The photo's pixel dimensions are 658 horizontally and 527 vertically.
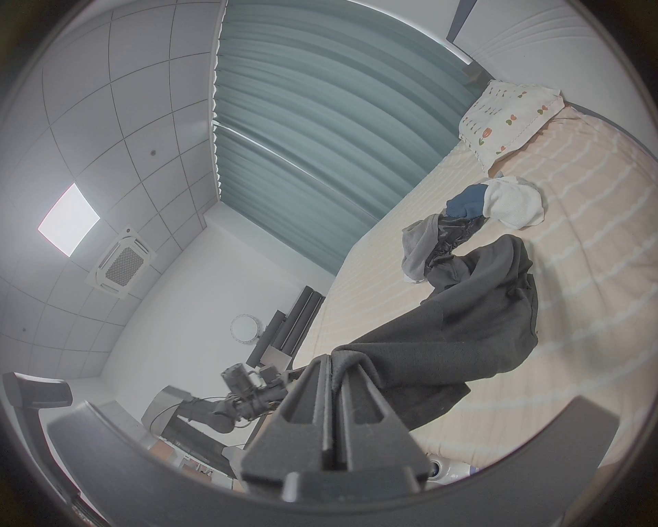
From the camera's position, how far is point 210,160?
2215mm

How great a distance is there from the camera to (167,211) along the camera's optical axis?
78.34 inches

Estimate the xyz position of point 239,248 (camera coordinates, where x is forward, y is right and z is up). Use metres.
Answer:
(3.170, -1.689, 0.297)

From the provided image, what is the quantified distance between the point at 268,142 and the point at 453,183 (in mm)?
1963

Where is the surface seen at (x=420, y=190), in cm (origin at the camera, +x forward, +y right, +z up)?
(107.1, 62.9, 49.9)

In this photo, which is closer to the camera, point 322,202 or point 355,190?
point 355,190

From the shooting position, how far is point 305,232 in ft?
9.121

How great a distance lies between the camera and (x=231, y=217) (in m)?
3.079

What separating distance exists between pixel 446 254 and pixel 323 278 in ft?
9.410

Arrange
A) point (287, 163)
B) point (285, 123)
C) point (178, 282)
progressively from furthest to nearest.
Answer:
point (178, 282)
point (287, 163)
point (285, 123)

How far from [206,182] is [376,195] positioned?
8.913 feet

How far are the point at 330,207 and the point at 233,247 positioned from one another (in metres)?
2.177

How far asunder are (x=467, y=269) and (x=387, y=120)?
4.751ft

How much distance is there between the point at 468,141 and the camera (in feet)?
2.119

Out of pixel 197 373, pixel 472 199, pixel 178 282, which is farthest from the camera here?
pixel 178 282

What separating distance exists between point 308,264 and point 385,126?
2.531m

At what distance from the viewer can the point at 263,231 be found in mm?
3206

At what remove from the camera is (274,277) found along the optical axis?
3289 mm

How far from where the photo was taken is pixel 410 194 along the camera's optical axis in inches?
48.67

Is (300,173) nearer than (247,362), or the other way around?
(300,173)

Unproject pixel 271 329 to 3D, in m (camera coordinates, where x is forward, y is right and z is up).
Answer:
(2.705, -0.917, -1.057)

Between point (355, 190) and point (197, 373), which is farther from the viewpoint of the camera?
point (197, 373)

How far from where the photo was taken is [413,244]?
0.568m
